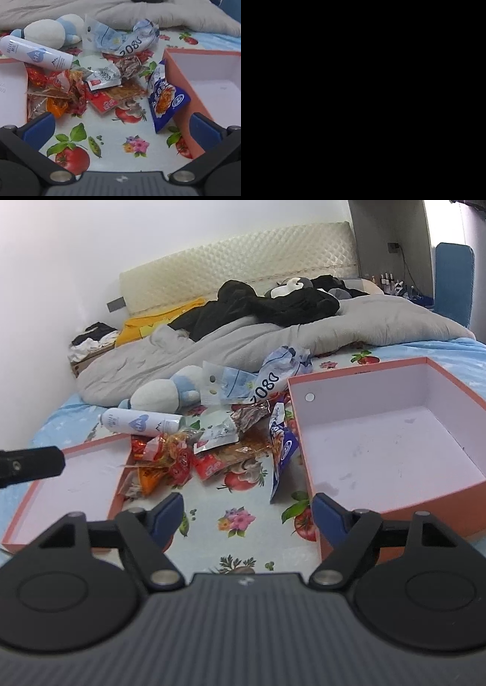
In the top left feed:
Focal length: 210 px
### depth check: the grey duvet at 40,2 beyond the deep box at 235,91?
yes

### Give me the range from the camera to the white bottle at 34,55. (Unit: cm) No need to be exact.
Roughly 51 centimetres.

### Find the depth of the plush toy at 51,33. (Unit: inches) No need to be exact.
Close to 22 inches.

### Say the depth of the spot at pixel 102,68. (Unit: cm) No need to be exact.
It's about 60 centimetres away.

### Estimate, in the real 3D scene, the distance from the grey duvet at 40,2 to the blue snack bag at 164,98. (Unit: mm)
About 668 millimetres.

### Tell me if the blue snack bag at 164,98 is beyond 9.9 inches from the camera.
yes

